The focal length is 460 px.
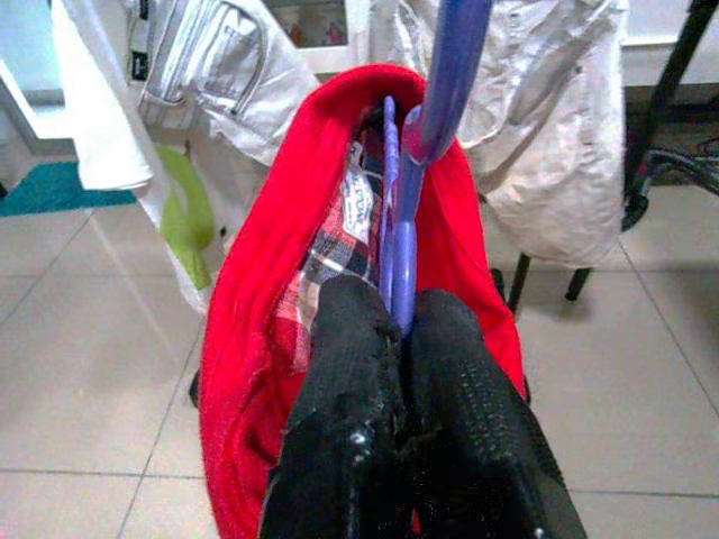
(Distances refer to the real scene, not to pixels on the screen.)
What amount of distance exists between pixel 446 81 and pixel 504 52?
57.8 cm

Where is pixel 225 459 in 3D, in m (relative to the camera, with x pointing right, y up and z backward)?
(-0.031, -0.046, -0.107)

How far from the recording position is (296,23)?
3.559 ft

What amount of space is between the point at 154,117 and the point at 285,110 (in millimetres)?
176

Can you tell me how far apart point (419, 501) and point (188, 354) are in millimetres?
1039

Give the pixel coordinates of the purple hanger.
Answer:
[417,145]

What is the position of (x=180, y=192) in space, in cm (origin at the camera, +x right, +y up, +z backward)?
(-26.2, 10.5, -67.4)

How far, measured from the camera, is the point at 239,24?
0.482 metres

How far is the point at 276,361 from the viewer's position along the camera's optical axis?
4.99 inches

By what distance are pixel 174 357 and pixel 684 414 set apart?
1025 millimetres

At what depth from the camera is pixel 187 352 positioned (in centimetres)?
101.6

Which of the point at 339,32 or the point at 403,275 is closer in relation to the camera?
the point at 403,275

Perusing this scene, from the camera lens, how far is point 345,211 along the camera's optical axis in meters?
0.152

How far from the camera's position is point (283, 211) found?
14.5 centimetres

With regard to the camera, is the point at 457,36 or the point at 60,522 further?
the point at 60,522

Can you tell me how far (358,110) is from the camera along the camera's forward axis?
0.164m

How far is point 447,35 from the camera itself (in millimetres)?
59

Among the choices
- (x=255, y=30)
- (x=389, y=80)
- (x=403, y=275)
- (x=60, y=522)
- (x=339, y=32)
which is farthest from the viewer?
(x=339, y=32)
